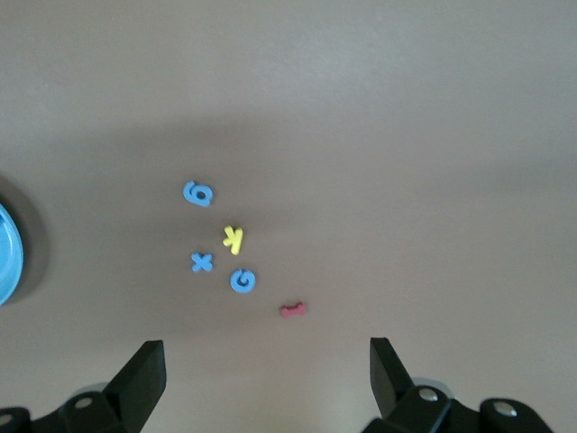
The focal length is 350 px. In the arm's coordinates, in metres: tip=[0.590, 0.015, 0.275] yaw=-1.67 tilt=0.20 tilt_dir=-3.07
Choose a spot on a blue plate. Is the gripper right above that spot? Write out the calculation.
Blue plate: pixel (11, 241)
Where the gripper would land: (271, 195)
Error right in the image: about -0.317 m
Error up in the image: about -0.047 m
Image right, in the arm's axes = (cos(yaw), sin(yaw)) = (cos(-1.67), sin(-1.67)) = (-0.099, -0.995)
Image up, in the arm's axes = (-sin(yaw), cos(yaw)) = (0.995, -0.099)
Move = error right * image right + error up * image up = -0.317 * (-0.099, -0.995) + (-0.047) * (0.995, -0.099) = (-0.015, 0.320) m
Goal = tip + move = (0.590, 0.015) + (-0.015, 0.320) = (0.575, 0.335) m
Length of the move = sqrt((-0.015)^2 + 0.320^2) = 0.320 m
Lined up (within 0.02 m)? 0.320 >= 0.02, so no
